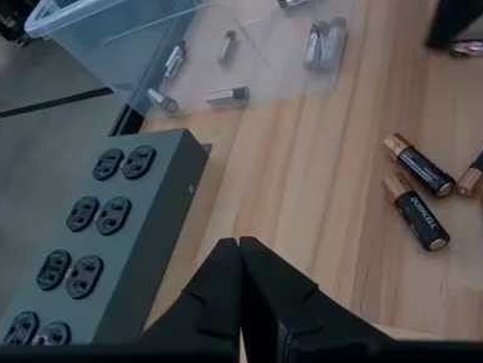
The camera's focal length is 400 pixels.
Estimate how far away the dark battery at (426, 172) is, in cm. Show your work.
Physical size ~ 5.1 cm
Edges: (386, 138), (450, 192)
Apparent size = sqrt((450 - 386)**2 + (192 - 138)**2) = 84 px
Depth = focal length * physical size / apparent size = 400 * 5.1 / 84 = 24.3 cm
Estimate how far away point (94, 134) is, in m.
2.234
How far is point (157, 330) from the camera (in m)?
0.061
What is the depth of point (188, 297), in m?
0.071
